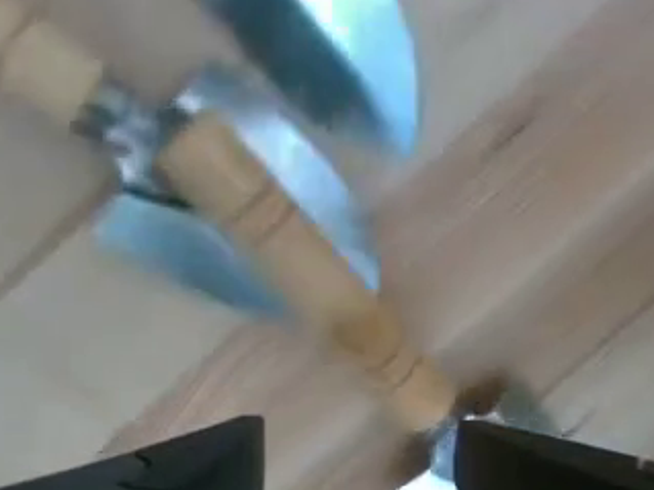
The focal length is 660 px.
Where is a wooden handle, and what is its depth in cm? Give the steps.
Location: (214, 173)
Opposite edges: (285, 299), (336, 254)
Size in the image = sqrt((336 - 285)^2 + (299 - 254)^2) = 68 px
Physical size ≈ 1.5 cm
Distance = focal length * physical size / size in the image = 660 * 1.5 / 68 = 14.6 cm
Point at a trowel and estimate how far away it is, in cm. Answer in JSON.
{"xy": [232, 214], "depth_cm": 14.2}
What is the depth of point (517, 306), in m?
0.184
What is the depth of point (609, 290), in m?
0.189
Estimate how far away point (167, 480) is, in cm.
6.9
